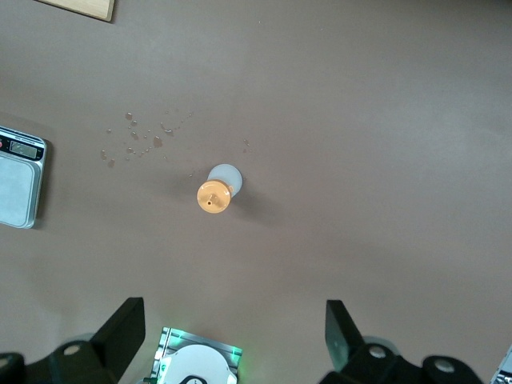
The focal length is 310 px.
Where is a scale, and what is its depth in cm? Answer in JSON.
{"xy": [22, 150], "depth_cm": 63.3}
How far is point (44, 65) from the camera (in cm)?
61.8
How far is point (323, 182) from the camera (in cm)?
64.1
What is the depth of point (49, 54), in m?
0.614
